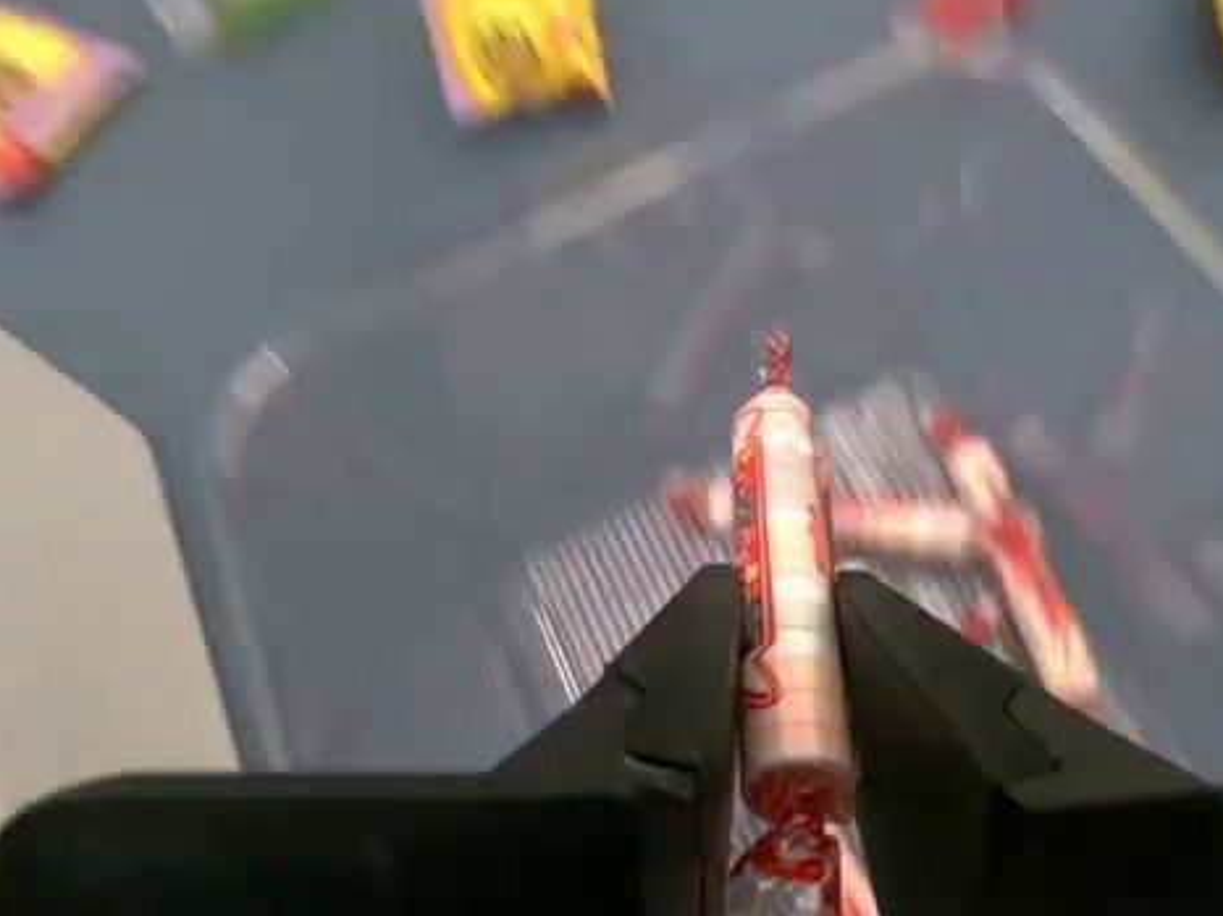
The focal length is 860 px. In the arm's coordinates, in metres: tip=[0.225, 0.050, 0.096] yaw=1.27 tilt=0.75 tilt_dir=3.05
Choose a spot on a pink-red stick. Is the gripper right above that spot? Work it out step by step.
Pink-red stick: pixel (772, 541)
Going straight down, the gripper lands at: (797, 595)
Error right in the image ≈ -0.003 m
Error up in the image ≈ 0.005 m
Image right, in the arm's axes = (cos(yaw), sin(yaw)) = (cos(1.27), sin(1.27)) = (0.296, 0.955)
Image up, in the arm's axes = (-sin(yaw), cos(yaw)) = (-0.955, 0.296)
Move = error right * image right + error up * image up = -0.003 * (0.296, 0.955) + 0.005 * (-0.955, 0.296) = (-0.006, -0.001) m
Target = tip + move = (0.225, 0.050) + (-0.006, -0.001) = (0.219, 0.049) m
Length of the move = sqrt((-0.006)^2 + (-0.001)^2) = 0.006 m
Lined up (within 0.02 m)? 0.006 < 0.02, so yes
